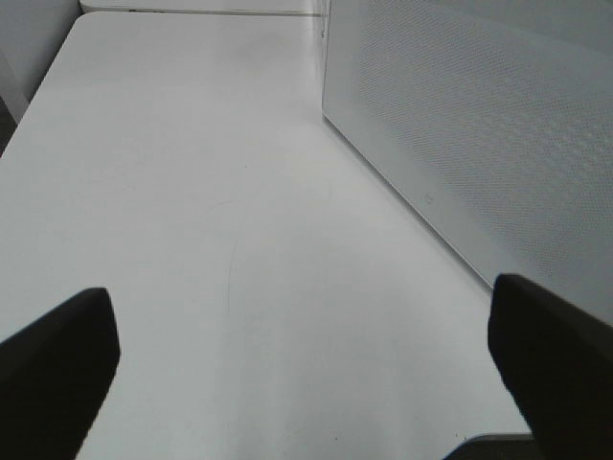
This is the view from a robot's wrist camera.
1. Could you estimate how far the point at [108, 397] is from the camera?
roughly 32.9cm
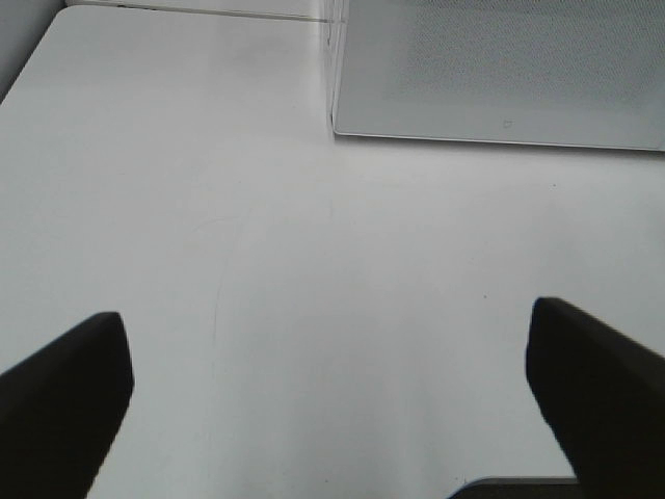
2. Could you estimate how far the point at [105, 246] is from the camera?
roughly 42.8cm
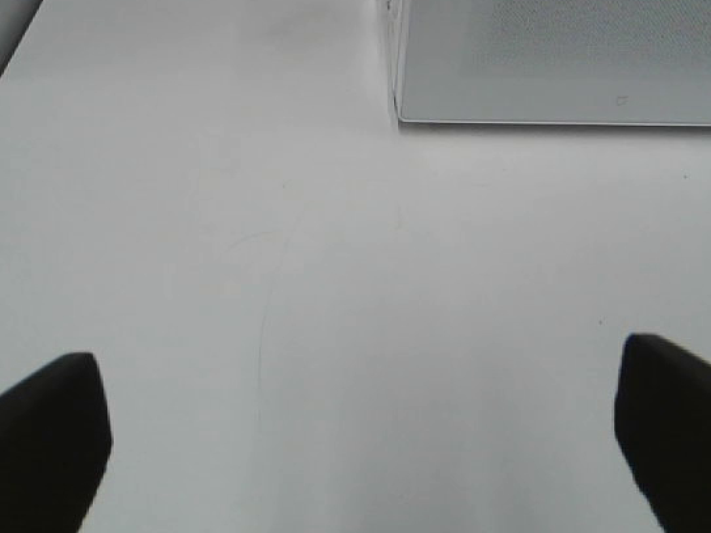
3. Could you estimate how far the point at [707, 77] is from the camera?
roughly 47.0cm
